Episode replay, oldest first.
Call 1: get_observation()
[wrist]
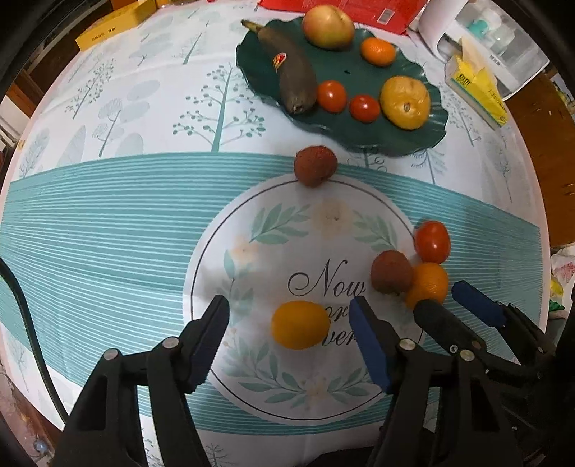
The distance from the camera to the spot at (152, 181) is 15.1 centimeters.
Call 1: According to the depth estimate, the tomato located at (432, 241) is 14.6 centimeters from the camera.
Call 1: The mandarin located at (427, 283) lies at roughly 13.0 centimeters from the camera.
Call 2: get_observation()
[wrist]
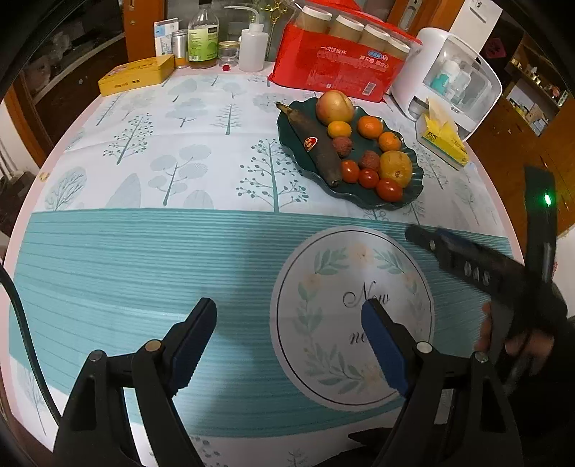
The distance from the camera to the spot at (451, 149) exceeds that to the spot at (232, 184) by 11.5 centimeters.
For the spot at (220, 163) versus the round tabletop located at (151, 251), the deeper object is the spot at (220, 163).
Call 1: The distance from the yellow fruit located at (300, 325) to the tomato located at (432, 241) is 11.9 centimeters.
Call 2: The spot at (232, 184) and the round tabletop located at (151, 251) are 11.9 centimeters apart.
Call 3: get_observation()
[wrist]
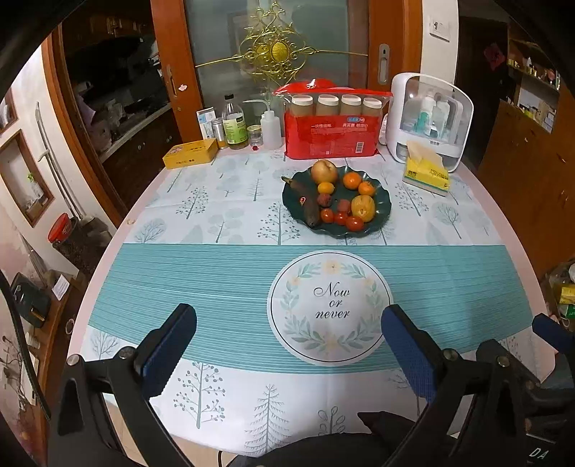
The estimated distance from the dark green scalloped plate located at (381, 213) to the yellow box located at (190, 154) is 59.8 centimeters.
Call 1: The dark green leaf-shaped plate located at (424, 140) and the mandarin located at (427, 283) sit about 13.7 centimeters from each other.
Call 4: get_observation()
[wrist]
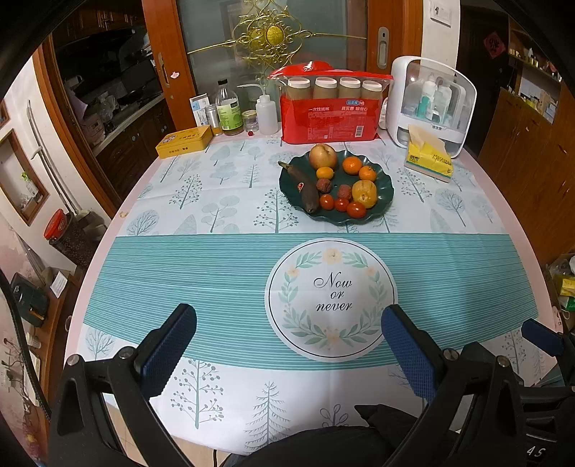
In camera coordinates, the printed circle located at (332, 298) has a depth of 31.6 centimeters.
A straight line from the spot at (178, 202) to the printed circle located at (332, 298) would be 40.3 centimeters long.
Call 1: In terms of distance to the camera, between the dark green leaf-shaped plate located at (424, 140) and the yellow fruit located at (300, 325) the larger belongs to the dark green leaf-shaped plate.
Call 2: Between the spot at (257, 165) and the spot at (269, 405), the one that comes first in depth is the spot at (269, 405).
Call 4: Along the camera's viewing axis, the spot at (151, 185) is 53.8 centimeters out.
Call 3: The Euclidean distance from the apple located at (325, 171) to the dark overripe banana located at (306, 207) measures 11.2 centimeters.
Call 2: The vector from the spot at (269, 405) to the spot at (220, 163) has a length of 27.3 centimeters.
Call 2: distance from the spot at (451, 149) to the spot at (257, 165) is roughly 43.6 centimeters
